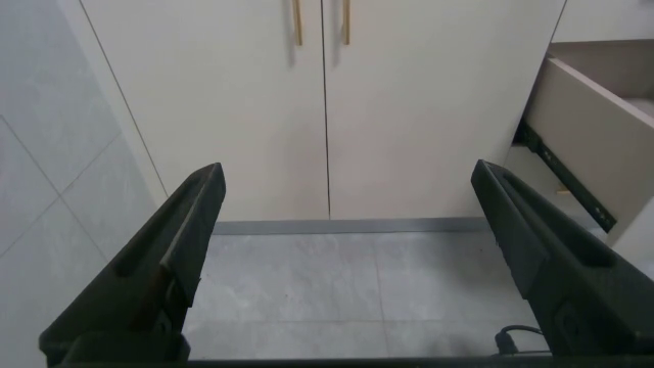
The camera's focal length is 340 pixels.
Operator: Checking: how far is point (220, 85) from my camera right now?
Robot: About 64.2 centimeters.
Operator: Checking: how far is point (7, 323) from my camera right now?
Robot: About 44.3 centimeters.
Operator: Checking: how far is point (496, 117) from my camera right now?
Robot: About 69.0 centimeters.
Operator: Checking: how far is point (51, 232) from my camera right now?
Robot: About 51.8 centimeters.
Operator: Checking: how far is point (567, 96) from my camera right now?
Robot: About 57.0 centimeters.
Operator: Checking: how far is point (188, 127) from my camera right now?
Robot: About 70.0 centimeters.
